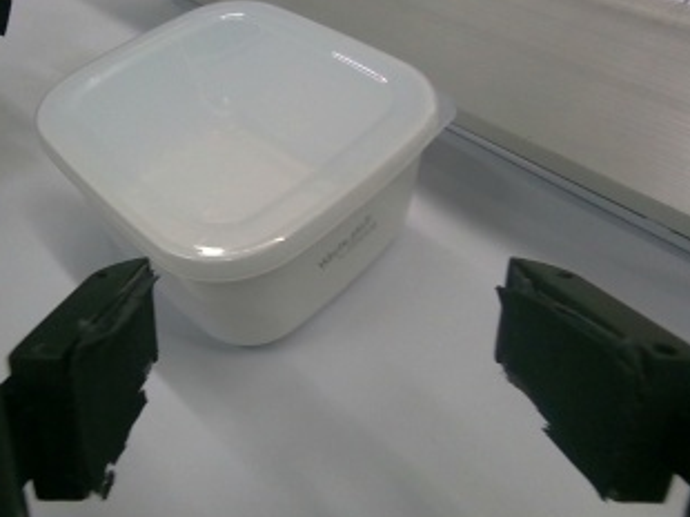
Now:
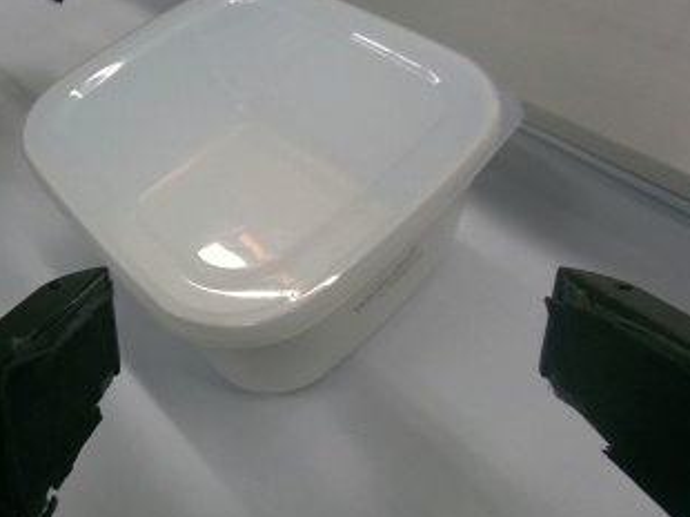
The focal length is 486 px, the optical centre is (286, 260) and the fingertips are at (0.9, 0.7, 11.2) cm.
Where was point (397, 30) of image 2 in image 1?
[354, 42]
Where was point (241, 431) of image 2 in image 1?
[218, 381]
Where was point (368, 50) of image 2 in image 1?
[329, 58]
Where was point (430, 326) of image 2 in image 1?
[386, 297]
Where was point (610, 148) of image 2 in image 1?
[535, 150]
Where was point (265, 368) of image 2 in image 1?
[240, 322]
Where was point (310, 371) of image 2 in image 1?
[279, 324]
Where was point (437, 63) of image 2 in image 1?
[385, 68]
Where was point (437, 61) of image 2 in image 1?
[385, 66]
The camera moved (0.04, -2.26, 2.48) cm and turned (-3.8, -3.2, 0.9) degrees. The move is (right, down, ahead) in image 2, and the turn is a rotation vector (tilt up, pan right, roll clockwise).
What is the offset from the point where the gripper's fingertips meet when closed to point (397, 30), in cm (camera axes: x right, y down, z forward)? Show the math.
Match in image 1: (354, 42)
Lens distortion: small
Without the rotation = (354, 42) rotated by (3.8, 3.2, -0.9) degrees = (381, -2)
Disparity in y = -2 - 30 = -32 px
Pixels from centre = -2 - 260 = -262 px
Depth = (focal length * move down - pixels from centre * move ahead) / disparity = (486 * (-2.26) - (-262) * 2.48) / (-32) = (-1098.36 - (-649.76)) / (-32) = -448.6 / (-32) = 14.0 cm
Right of the camera = (x - centre x) * depth / focal length = (397 - 286) * 14.0 / 486 = 3.2 cm
Down from the camera = (y - centre y) * depth / focal length = (30 - 260) * 14.0 / 486 = -6.6 cm
Offset = (right, down, depth) - fingertips = (3.2, -6.6, 14.0) - (0.9, 0.7, 11.2) = (2.3, -7.3, 2.8) cm
Between the fingers? no
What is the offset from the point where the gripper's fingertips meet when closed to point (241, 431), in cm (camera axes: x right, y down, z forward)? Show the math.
Match in image 1: (218, 381)
Lens distortion: small
Without the rotation = (218, 381) rotated by (3.8, 3.2, -0.9) degrees = (248, 347)
Disparity in y = 347 - 431 = -84 px
Pixels from centre = 347 - 260 = 87 px
Depth = (focal length * move down - pixels from centre * move ahead) / disparity = (486 * (-2.26) - 87 * 2.48) / (-84) = (-1098.36 - 215.76) / (-84) = -1314.12 / (-84) = 15.6 cm
Right of the camera = (x - centre x) * depth / focal length = (241 - 286) * 15.6 / 486 = -1.4 cm
Down from the camera = (y - centre y) * depth / focal length = (431 - 260) * 15.6 / 486 = 5.5 cm
Offset = (right, down, depth) - fingertips = (-1.4, 5.5, 15.6) - (0.9, 0.7, 11.2) = (-2.3, 4.8, 4.4) cm
Between the fingers? no
